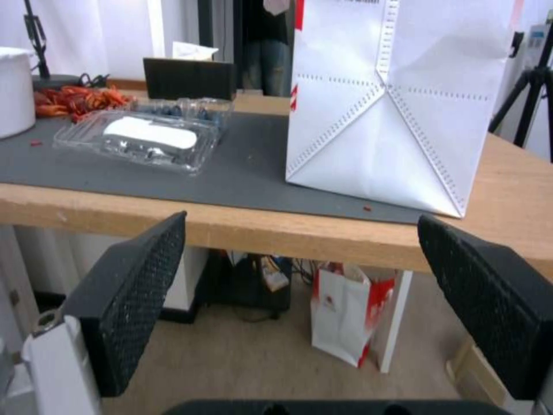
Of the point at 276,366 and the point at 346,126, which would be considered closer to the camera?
the point at 346,126

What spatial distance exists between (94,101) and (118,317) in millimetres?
611

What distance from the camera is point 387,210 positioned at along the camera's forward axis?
12.16 inches

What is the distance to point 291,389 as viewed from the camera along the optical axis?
41.97 inches

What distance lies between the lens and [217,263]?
1.34m

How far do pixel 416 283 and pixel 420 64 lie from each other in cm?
145.8

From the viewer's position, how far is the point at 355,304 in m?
1.06

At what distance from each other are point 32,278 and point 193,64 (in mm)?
1089

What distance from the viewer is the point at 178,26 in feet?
3.30

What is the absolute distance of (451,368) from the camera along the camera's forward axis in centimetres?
112.9

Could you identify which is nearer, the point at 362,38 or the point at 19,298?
the point at 362,38

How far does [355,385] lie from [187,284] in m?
0.75

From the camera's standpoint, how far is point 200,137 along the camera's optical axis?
1.300 feet

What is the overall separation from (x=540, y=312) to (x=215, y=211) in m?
0.25

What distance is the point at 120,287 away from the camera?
71mm

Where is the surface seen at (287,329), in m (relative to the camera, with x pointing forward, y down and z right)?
(1.262, 0.399, 0.043)

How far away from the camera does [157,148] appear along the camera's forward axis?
36.1cm

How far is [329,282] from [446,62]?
878mm

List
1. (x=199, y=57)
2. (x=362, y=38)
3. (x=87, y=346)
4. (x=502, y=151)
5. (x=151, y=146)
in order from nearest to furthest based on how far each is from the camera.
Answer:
(x=87, y=346)
(x=362, y=38)
(x=151, y=146)
(x=502, y=151)
(x=199, y=57)

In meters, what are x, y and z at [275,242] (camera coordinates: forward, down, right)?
(0.269, 0.022, -0.002)

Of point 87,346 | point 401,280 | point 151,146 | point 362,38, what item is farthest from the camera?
point 401,280

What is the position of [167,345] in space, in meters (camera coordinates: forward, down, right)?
(1.169, 0.419, -0.461)

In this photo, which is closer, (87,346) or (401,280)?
(87,346)
